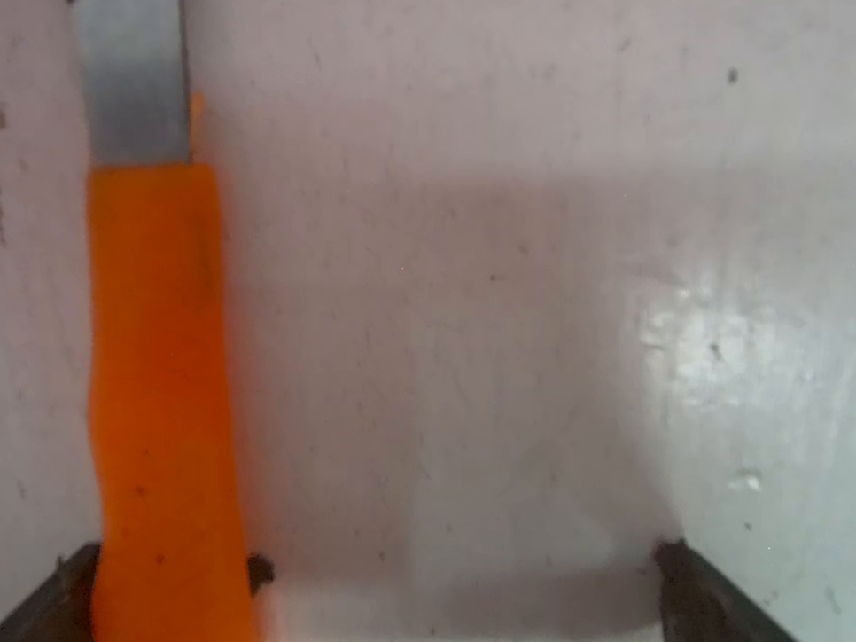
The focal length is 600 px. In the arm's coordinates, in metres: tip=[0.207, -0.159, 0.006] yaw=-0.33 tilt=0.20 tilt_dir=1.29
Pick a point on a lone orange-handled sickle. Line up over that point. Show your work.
Lone orange-handled sickle: pixel (160, 366)
Going straight down, the gripper lands at: (377, 577)
Offset right in the image: about -0.029 m
Offset up in the image: about 0.038 m
Image right, in the arm's axes = (cos(yaw), sin(yaw)) = (cos(-0.33), sin(-0.33)) = (0.946, -0.324)
Image up, in the arm's axes = (-sin(yaw), cos(yaw)) = (0.324, 0.946)
Move = offset right * image right + offset up * image up = -0.029 * (0.946, -0.324) + 0.038 * (0.324, 0.946) = (-0.015, 0.045) m
Target = tip + move = (0.207, -0.159) + (-0.015, 0.045) = (0.192, -0.114) m
Distance to move = sqrt((-0.015)^2 + 0.045^2) = 0.047 m
Lined up already (within 0.02 m)? 0.047 >= 0.02, so no
